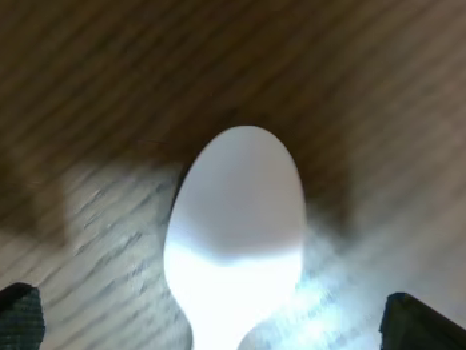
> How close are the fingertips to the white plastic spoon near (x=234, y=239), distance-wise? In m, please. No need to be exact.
0.02
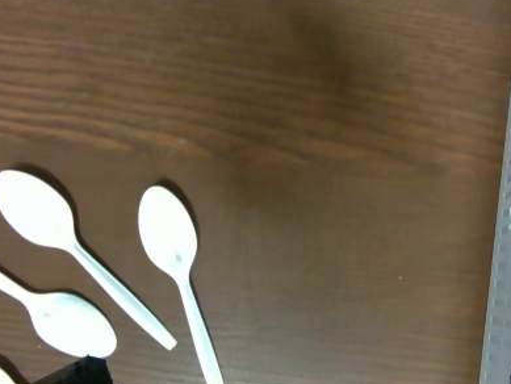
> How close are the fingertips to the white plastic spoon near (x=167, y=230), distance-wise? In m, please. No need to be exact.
0.24
